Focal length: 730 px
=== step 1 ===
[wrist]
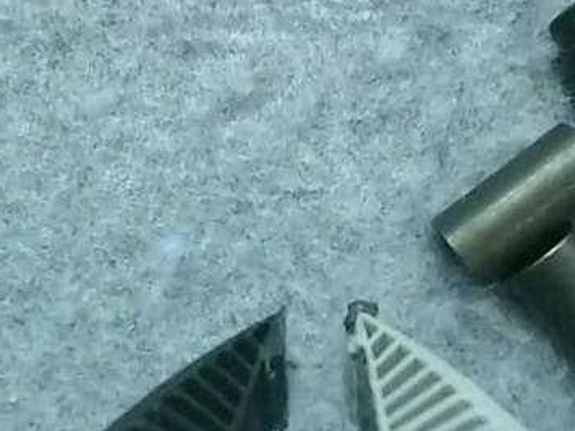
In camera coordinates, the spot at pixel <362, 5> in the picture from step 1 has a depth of 164 millimeters.
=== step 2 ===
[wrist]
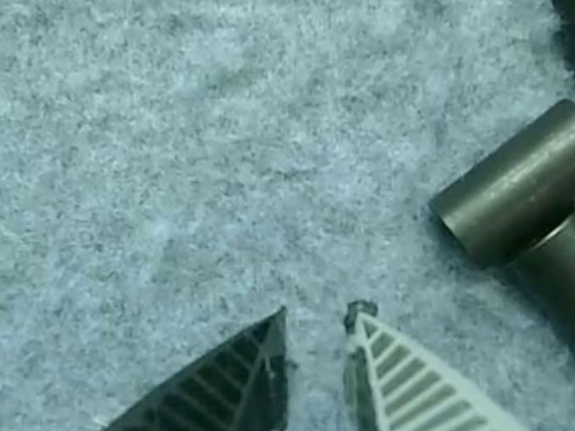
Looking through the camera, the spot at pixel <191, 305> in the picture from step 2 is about 161 millimeters away.
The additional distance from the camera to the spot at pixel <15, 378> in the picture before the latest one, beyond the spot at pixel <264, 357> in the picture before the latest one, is 50 millimeters.
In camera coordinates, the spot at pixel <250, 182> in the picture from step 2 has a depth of 160 millimeters.
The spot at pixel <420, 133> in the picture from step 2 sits 155 millimeters from the camera.
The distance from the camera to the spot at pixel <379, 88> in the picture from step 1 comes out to 163 millimeters.
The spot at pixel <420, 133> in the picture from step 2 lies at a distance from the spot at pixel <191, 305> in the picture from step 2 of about 62 millimeters.
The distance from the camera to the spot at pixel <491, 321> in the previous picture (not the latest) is 157 millimeters.
